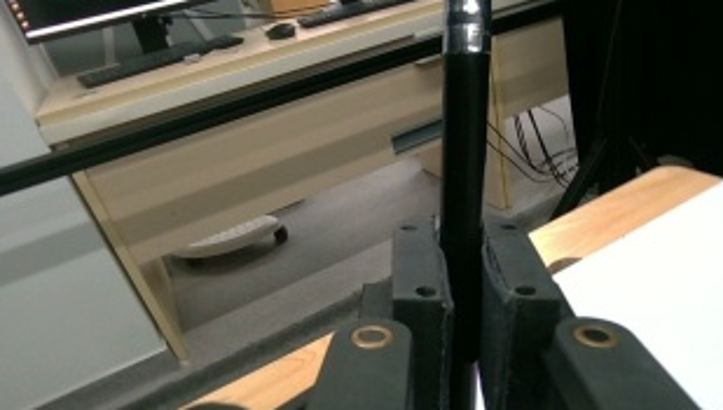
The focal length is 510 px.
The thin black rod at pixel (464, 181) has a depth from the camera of 9.4 cm.
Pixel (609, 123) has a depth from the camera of 140.2 cm.
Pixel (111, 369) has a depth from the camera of 140.4 cm.
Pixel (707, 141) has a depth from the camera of 136.2 cm.
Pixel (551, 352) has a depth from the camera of 7.1 cm.
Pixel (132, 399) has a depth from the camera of 138.1 cm.
